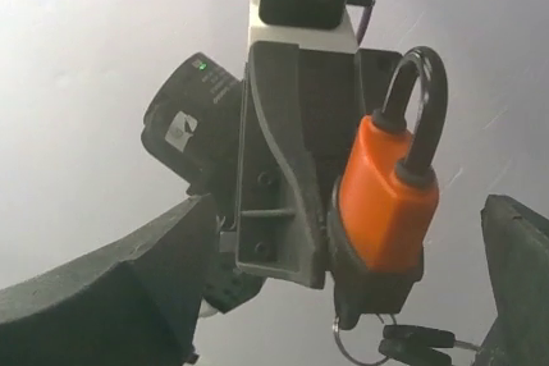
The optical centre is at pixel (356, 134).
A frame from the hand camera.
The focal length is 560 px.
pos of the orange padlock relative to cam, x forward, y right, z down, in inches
5.6, 0.3, 0.5
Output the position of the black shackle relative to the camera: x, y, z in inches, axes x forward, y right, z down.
5.7, 0.7, -0.7
